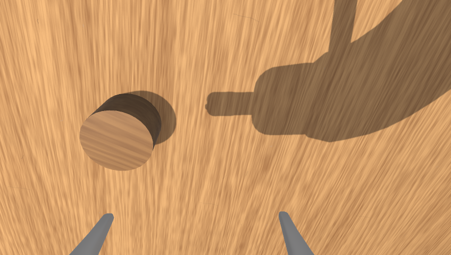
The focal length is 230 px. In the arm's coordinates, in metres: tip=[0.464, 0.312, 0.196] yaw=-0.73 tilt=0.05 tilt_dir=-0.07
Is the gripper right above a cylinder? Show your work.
Cylinder: pixel (121, 132)
Spot straight below the gripper: (202, 113)
Offset right in the image ≈ -0.059 m
Offset up in the image ≈ 0.002 m
Image right, in the arm's axes = (cos(yaw), sin(yaw)) = (cos(-0.73), sin(-0.73)) = (0.745, -0.667)
Image up, in the arm's axes = (-sin(yaw), cos(yaw)) = (0.667, 0.745)
Move = offset right × image right + offset up × image up = -0.059 × (0.745, -0.667) + 0.002 × (0.667, 0.745) = (-0.043, 0.041) m
Target = tip + move = (0.464, 0.312) + (-0.043, 0.041) = (0.421, 0.353) m
Length of the move = √((-0.043)² + 0.041²) = 0.059 m
Lined up (within 0.02 m)? 0.059 ≥ 0.02, so no
